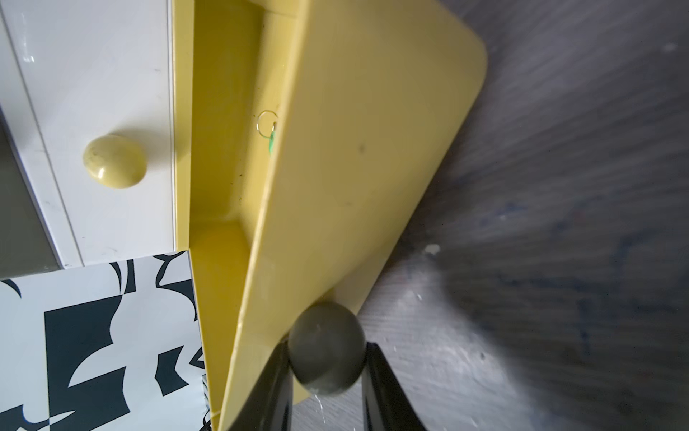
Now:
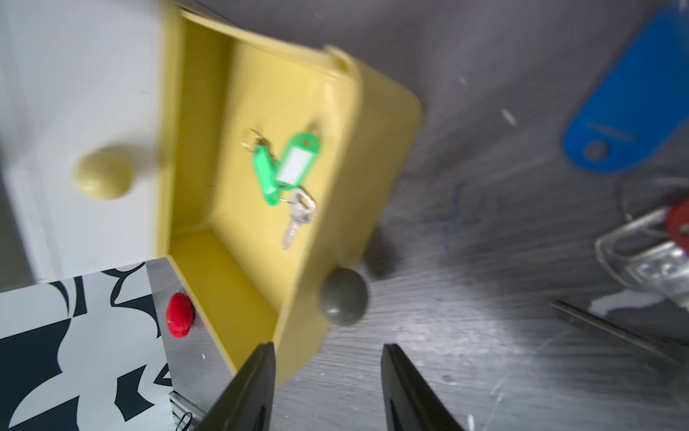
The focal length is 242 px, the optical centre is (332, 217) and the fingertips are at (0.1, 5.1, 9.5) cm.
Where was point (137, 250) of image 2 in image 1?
[157, 240]
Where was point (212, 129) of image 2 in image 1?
[240, 111]
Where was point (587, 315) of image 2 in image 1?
out of view
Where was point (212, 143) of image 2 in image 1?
[237, 126]
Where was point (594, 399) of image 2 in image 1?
out of view
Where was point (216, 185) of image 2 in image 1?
[245, 174]
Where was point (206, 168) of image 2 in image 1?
[231, 154]
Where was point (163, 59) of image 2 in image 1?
[174, 29]
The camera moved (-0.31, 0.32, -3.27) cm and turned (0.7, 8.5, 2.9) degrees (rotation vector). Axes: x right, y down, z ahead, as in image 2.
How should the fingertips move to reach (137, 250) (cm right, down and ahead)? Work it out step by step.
Same point in image 1: (157, 240)
Lens distortion: small
Corrected for the turn = (157, 240) rotated by (-0.7, -8.5, -2.9) degrees = (97, 257)
Shift in x = 97 - 137 = -40 px
Pixels from centre = 97 - 332 = -235 px
Depth = (focal length · move right - pixels from centre · move ahead) / shift = (242 · (-0.31) - (-235) · (-3.27)) / (-40) = (-75.02 - 768.45) / (-40) = -843.47 / (-40) = 21.1 cm
Right of the camera ≈ -17.1 cm
Down from the camera ≈ 2.7 cm
Offset = (right, down, depth) - fingertips = (-17.1, 2.7, 21.1) - (0.1, 5.1, 9.5) = (-17.2, -2.4, 11.6) cm
Between the fingers? no
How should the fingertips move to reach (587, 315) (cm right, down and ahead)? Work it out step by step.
Same point in image 1: out of view, so can't triangulate
Depth ≈ 8.7 cm
Right of the camera ≈ 9.2 cm
Down from the camera ≈ 3.3 cm
Offset = (right, down, depth) - fingertips = (9.2, 3.3, 8.7) - (0.1, 5.1, 9.5) = (9.1, -1.8, -0.8) cm
Between the fingers? no
